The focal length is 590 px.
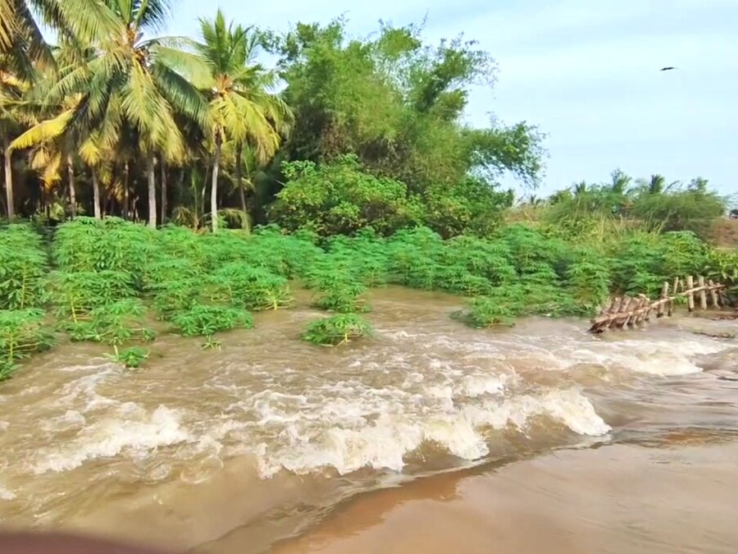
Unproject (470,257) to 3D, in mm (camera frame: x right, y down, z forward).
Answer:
(2573, -503, 15102)

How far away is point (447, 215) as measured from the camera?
21.0 metres

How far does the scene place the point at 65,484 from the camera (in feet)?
13.8

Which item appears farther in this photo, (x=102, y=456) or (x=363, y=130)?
(x=363, y=130)

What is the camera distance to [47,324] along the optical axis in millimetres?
8856

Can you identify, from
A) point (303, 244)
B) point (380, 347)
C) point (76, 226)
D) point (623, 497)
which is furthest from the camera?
point (303, 244)

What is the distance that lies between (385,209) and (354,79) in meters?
5.87

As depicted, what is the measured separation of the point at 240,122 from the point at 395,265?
9189 mm

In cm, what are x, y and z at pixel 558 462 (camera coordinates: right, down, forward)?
(155, 152, 488)

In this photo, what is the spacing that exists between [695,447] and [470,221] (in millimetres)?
16508

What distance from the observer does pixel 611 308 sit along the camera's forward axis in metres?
10.4

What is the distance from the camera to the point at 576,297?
13.0m

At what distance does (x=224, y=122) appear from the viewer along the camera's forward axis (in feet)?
69.1

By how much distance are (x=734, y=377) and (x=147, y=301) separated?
31.2ft

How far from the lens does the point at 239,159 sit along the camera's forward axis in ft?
84.7

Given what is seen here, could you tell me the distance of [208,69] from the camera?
63.4 ft

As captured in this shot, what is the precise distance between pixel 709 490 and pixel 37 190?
34.6 meters

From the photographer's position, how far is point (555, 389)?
6.69m

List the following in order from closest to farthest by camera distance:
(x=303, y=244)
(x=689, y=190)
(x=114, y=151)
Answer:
(x=303, y=244) < (x=114, y=151) < (x=689, y=190)

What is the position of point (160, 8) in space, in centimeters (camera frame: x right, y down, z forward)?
(-638, -820, 1772)

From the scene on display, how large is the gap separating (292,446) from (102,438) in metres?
1.65

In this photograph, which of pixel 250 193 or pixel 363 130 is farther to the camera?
pixel 250 193
